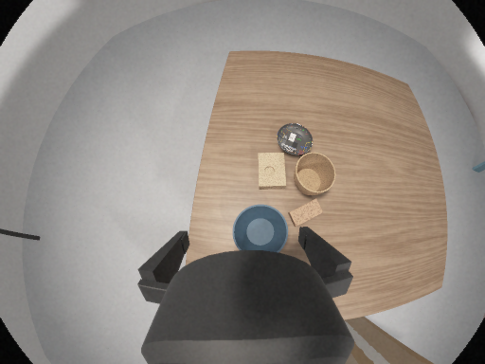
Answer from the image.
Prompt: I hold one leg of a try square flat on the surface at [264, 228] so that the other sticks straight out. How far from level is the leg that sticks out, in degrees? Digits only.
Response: 90

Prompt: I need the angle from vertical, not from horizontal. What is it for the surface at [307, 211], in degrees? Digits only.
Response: 90

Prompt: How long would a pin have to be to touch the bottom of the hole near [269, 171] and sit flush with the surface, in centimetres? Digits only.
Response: 0.5

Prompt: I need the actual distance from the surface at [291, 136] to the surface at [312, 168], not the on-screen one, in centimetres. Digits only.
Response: 9.6

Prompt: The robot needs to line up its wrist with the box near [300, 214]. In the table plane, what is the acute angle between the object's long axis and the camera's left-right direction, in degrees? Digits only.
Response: 23

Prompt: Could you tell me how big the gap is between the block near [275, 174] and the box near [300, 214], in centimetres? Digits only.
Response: 5.1

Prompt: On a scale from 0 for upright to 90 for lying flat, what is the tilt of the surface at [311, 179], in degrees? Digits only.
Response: 90

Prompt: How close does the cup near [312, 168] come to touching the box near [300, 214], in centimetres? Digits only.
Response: 0.8

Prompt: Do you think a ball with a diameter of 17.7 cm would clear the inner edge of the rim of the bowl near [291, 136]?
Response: No.

